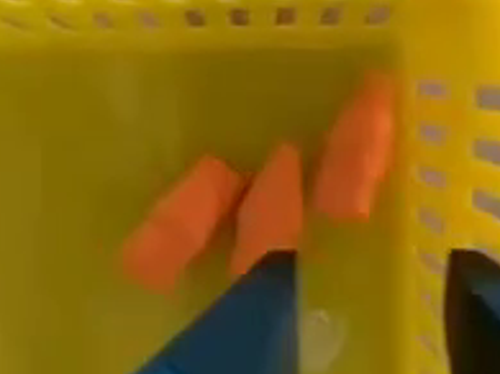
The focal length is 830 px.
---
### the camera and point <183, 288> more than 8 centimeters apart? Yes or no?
yes

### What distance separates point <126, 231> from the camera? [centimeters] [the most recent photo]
14.7

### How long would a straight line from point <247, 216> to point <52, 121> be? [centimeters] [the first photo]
3.8

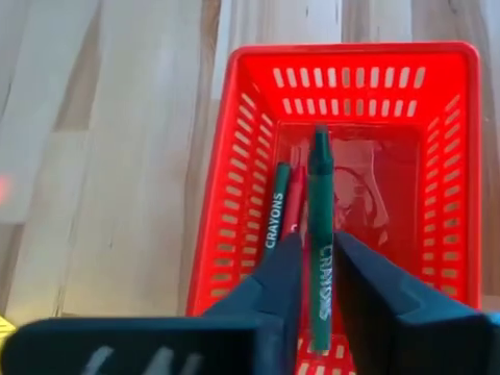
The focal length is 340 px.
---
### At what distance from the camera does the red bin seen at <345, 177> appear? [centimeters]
18.9

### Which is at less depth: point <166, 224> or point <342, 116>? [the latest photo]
point <342, 116>

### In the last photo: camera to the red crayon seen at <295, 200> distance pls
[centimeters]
19.4

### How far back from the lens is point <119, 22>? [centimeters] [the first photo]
13.1

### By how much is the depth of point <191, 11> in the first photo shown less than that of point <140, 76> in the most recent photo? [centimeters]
13.5

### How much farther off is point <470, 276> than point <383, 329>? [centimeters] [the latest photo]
5.6

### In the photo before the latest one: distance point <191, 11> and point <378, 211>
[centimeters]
4.9

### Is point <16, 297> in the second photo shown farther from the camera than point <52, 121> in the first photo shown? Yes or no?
yes

